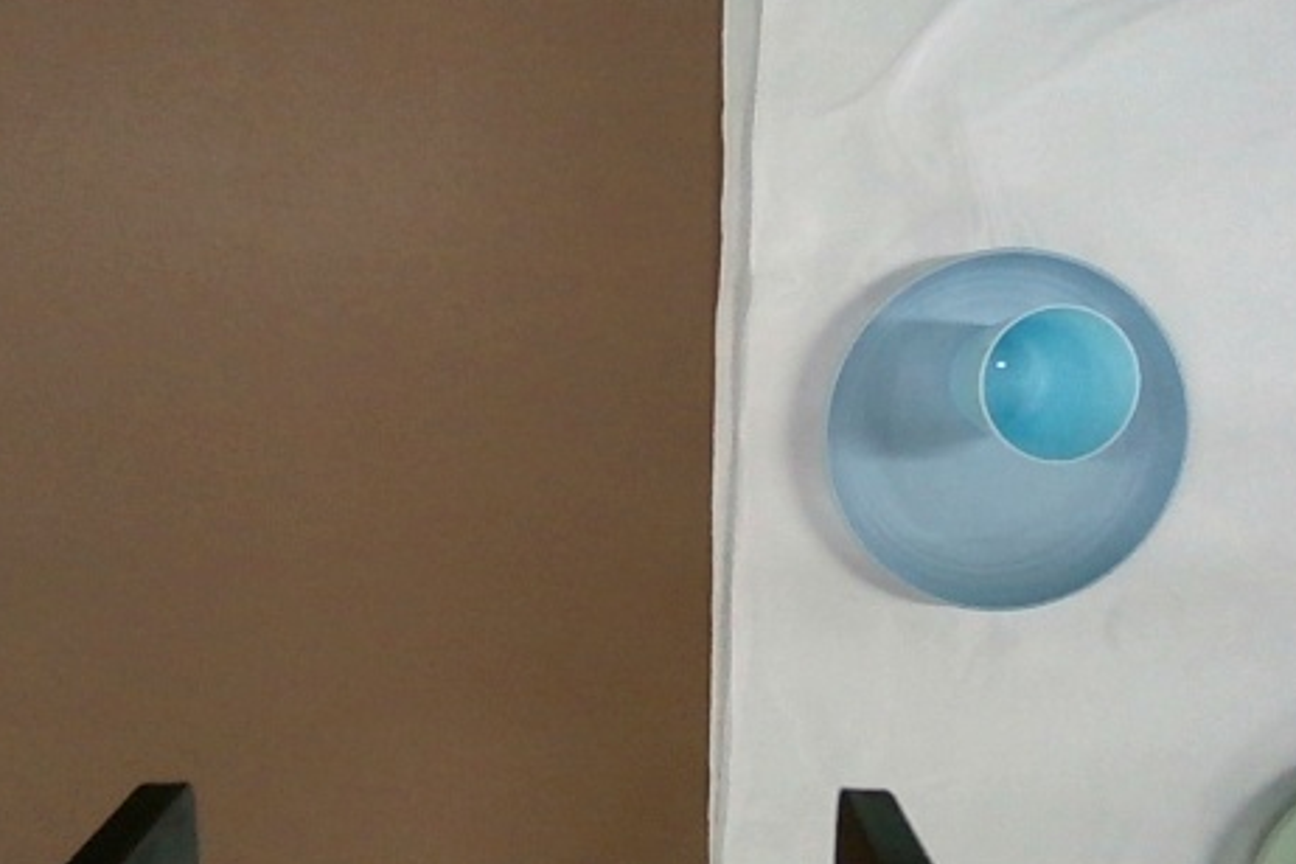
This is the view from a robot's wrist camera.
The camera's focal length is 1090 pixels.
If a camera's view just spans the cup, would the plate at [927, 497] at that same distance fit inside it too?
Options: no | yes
no
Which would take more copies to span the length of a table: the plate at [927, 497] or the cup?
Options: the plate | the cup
the cup
